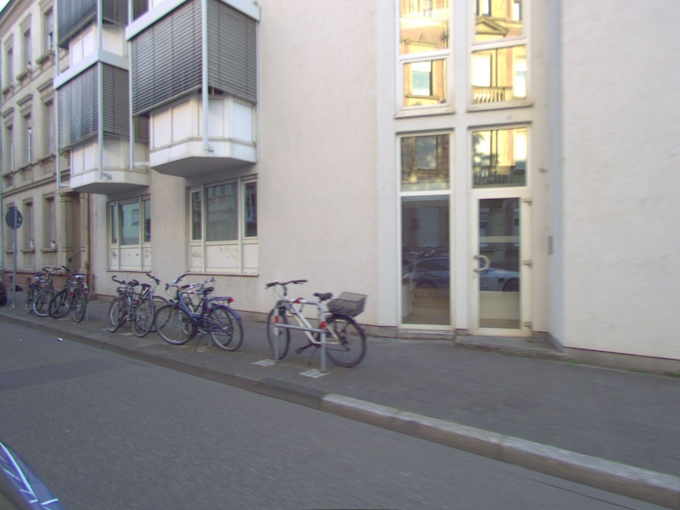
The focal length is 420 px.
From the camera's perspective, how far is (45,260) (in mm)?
17066

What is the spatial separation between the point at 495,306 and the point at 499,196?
7.40 ft

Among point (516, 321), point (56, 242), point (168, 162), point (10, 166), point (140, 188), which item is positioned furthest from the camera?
point (10, 166)

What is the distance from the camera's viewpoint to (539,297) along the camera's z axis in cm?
637

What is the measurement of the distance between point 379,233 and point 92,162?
28.6 ft

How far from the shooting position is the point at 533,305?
6460 mm

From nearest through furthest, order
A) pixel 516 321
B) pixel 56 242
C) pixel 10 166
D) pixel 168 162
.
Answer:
1. pixel 516 321
2. pixel 168 162
3. pixel 56 242
4. pixel 10 166

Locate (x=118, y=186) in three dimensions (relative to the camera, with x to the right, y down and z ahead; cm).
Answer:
(-612, -184, 1194)

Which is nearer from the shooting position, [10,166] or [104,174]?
[104,174]

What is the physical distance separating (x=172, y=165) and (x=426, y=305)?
6.25m

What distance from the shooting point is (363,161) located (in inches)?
286

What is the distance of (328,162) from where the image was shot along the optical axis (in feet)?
25.5

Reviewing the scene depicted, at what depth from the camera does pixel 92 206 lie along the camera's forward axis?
1432 cm

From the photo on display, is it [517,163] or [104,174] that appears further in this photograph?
[104,174]

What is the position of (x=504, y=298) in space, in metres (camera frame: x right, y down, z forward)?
(3.07, 0.78, 7.80)

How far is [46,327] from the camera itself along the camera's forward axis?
9354 mm

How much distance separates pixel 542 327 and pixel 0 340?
32.3 ft

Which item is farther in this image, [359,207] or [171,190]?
[171,190]

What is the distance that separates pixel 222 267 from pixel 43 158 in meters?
12.2

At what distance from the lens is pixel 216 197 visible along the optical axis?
1022 centimetres

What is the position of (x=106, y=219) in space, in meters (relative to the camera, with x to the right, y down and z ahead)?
(-7.42, -1.11, 13.68)

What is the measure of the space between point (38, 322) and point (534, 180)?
11.2 m

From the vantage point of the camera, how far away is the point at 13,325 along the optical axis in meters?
10.6
